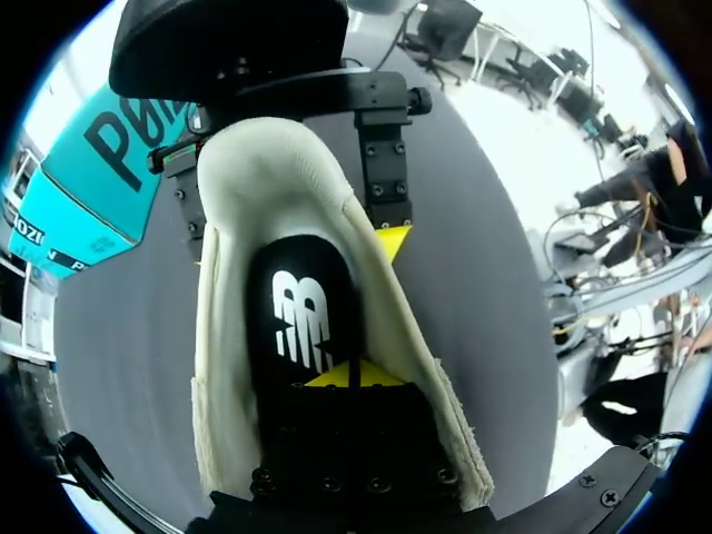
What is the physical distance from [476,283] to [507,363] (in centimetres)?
7.1

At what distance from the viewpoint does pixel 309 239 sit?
116 millimetres

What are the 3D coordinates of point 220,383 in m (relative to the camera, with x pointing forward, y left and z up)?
(0.075, 0.055, -0.044)

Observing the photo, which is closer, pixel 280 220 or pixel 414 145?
pixel 280 220

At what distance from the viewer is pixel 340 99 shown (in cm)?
7.4

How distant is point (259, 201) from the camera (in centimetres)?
8.6

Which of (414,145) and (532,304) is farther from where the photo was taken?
(414,145)

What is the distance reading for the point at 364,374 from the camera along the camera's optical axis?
102 mm

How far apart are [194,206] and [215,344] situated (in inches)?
2.82

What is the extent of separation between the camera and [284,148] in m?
0.065

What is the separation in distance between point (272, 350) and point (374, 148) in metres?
0.111

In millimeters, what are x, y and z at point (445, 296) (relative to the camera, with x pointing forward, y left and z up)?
(163, -64, -17)

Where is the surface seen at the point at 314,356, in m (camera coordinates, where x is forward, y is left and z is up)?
(0.114, 0.023, -0.043)

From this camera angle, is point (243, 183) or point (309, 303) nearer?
point (243, 183)

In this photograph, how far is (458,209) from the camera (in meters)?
0.187

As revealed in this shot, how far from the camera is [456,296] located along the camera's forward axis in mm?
163

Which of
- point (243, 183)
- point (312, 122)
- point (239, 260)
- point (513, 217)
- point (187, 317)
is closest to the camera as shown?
point (243, 183)

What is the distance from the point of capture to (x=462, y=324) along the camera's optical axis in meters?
0.157

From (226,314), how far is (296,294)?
3.8 cm

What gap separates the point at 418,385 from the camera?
0.083 meters

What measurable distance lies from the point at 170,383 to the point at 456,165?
330 millimetres

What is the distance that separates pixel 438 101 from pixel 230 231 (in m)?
0.318

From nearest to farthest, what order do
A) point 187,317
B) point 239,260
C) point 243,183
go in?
point 243,183 → point 239,260 → point 187,317
